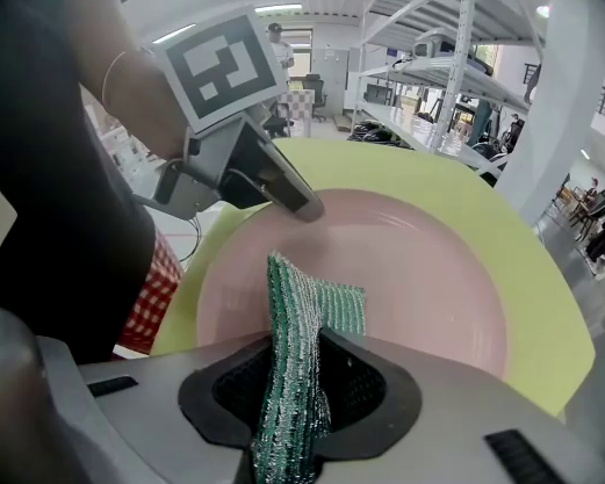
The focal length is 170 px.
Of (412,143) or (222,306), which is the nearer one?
(222,306)

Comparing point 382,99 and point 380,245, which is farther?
point 382,99

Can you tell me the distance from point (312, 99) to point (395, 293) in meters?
2.221

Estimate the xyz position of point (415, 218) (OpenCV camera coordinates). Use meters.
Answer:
(0.137, -0.029, 0.191)

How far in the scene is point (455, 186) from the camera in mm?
314

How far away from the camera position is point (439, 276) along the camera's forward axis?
15.6 centimetres

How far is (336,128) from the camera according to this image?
125.43 inches

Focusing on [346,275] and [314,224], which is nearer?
[346,275]

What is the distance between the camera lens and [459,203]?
26.7 cm

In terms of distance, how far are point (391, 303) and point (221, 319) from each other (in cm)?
14.7

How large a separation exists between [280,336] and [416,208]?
0.204 m

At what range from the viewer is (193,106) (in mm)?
78

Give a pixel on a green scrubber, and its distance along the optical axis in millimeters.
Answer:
(297, 332), 86 millimeters

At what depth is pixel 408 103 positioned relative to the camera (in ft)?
11.344

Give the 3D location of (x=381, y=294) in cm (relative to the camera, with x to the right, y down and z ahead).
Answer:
(7.4, 4.9, 15.3)

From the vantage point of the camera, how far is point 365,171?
0.334 meters

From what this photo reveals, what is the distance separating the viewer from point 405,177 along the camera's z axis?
1.069ft

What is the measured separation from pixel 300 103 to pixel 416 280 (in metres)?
2.143
